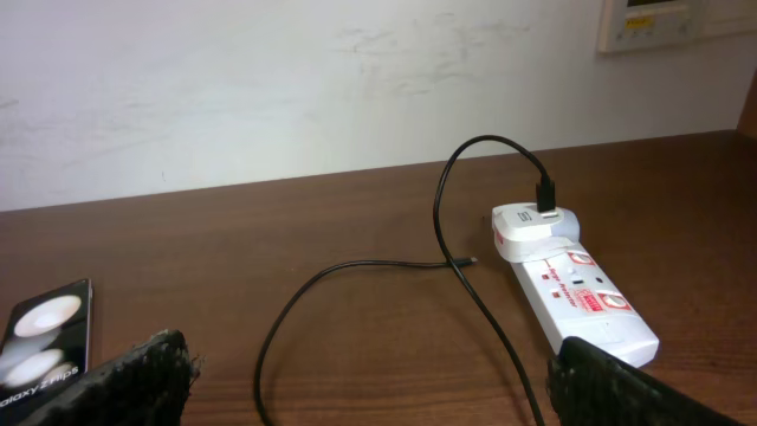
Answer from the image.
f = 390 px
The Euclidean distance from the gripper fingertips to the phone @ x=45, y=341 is 16 in.
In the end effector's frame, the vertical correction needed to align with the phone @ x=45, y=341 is 7 in down.
